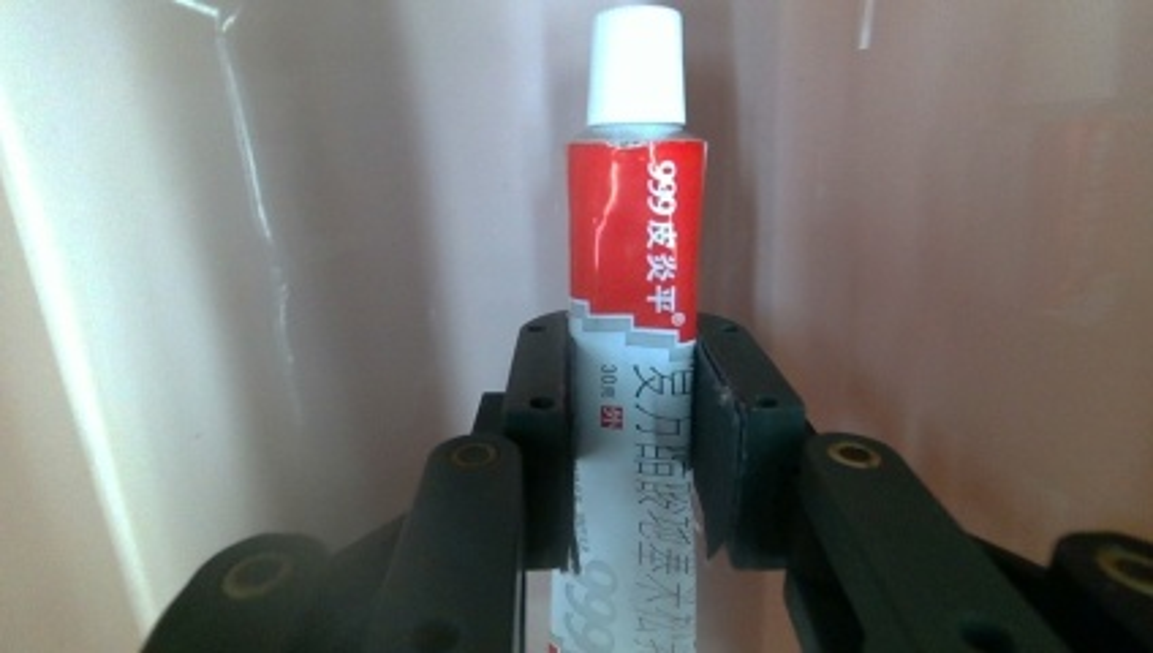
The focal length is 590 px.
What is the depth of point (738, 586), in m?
0.14
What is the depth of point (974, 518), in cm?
13.9
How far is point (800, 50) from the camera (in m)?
0.11
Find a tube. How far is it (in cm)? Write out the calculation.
Location: (626, 591)
Endpoints: (570, 328), (695, 331)
Apparent size = √((695 − 570)² + (331 − 328)²) = 125 px
Real size ≈ 1.9 cm
Depth = focal length × real size / apparent size = 590 × 1.9 / 125 = 9.0 cm
